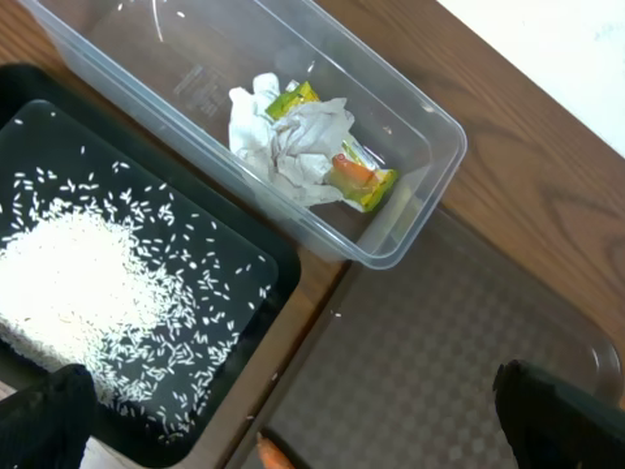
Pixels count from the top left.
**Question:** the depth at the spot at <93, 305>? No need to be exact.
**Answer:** 32 cm.

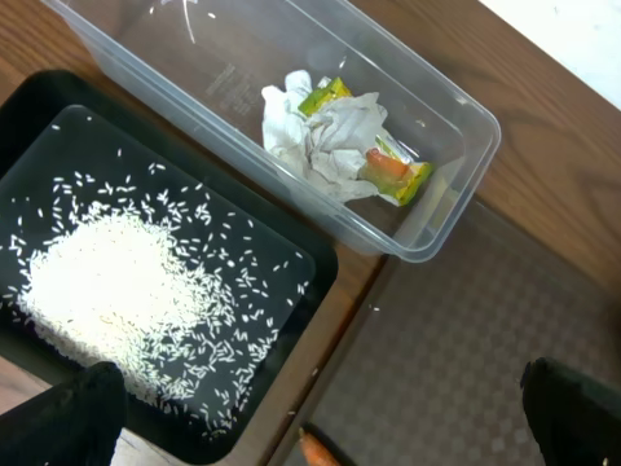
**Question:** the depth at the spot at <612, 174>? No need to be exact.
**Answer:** 44 cm.

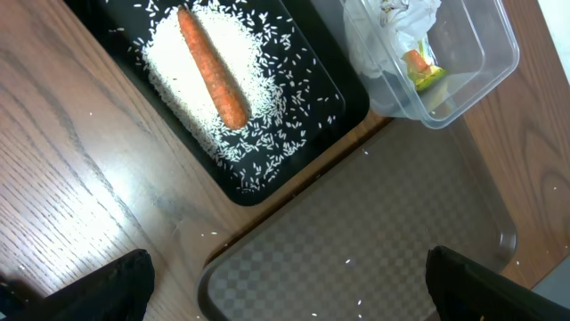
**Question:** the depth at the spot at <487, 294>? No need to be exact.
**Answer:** 7 cm.

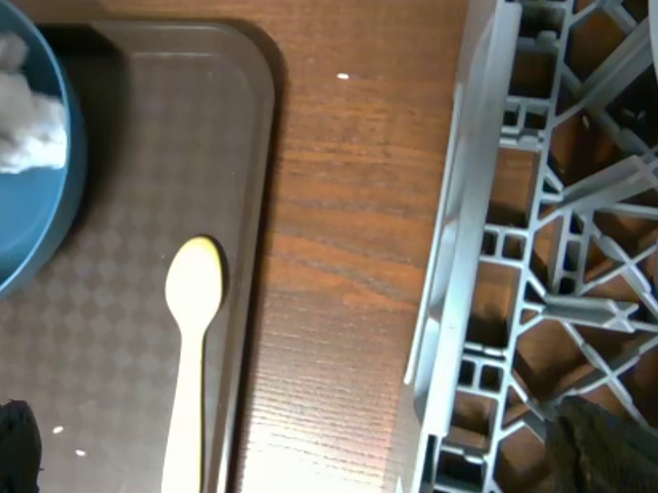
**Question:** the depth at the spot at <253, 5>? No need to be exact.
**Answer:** 31 cm.

